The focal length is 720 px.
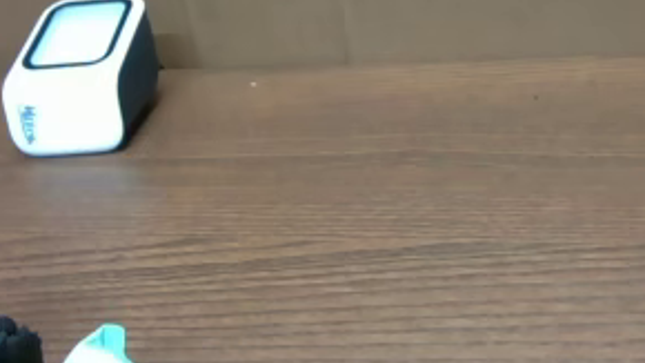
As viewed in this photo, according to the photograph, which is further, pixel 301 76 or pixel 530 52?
pixel 301 76

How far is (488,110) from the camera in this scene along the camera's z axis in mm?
541

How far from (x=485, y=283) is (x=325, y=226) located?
0.111 metres

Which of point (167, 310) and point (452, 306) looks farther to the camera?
point (167, 310)

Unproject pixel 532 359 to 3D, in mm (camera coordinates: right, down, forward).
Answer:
(96, 81, 332)

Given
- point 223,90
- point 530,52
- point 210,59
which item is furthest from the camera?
point 210,59

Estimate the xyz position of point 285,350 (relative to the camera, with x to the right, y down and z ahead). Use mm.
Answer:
(-16, 80, 365)

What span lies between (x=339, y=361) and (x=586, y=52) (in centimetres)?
37.6

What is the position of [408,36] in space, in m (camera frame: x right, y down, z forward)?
(0.076, -0.128, 0.628)

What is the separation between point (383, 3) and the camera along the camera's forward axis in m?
0.617

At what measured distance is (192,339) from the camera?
385mm

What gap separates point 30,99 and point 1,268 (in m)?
0.149

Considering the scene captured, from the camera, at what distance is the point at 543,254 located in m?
0.390

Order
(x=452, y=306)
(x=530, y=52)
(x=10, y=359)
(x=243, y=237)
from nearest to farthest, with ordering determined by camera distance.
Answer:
(x=10, y=359)
(x=452, y=306)
(x=243, y=237)
(x=530, y=52)

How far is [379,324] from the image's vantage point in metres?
0.369

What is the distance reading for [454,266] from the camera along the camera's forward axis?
0.395 metres

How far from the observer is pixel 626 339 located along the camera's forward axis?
33.1cm

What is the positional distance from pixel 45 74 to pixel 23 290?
0.188m

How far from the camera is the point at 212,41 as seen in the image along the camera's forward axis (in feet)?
2.242

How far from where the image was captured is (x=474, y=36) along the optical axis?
611mm

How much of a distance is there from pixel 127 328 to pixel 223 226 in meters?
0.091

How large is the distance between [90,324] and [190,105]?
261mm

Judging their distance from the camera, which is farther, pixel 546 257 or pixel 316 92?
pixel 316 92
